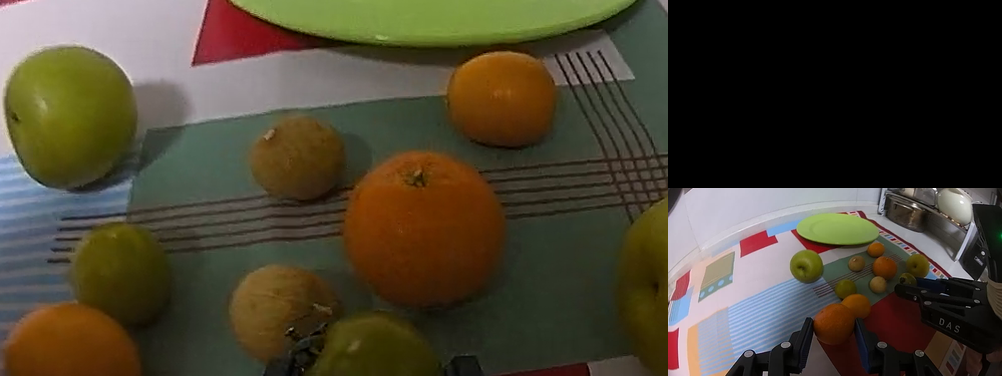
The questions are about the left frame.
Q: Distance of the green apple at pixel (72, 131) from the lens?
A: 17.8 cm
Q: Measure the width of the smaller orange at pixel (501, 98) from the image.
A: 3.5 cm
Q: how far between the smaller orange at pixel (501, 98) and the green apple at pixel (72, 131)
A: 13.4 cm
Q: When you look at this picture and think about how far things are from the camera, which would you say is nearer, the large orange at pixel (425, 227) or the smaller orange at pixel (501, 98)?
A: The large orange
